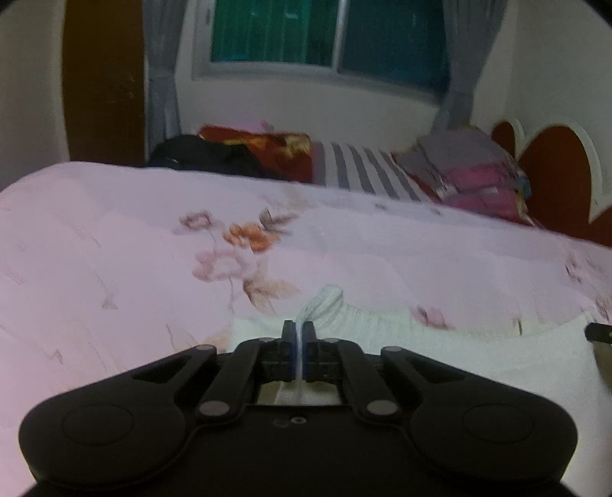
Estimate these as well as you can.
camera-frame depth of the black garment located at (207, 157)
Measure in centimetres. Measured from the camera, the black garment located at (207, 157) is 90.9cm away.
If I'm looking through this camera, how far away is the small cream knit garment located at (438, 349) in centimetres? The distance between the lens and the small cream knit garment located at (438, 349) is 21.0cm.
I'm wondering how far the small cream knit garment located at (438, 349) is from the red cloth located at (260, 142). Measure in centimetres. Taking depth into account, the red cloth located at (260, 142) and the small cream knit garment located at (438, 349) are 119.1cm apart.
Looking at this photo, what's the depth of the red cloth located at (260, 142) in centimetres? From the lens, the red cloth located at (260, 142) is about 119.5cm away.
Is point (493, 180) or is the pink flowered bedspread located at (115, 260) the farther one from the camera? Depth comparison of point (493, 180) and the pink flowered bedspread located at (115, 260): the farther is point (493, 180).
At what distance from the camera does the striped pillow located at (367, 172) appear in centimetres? The z-distance from the camera to the striped pillow located at (367, 172) is 131.5cm.
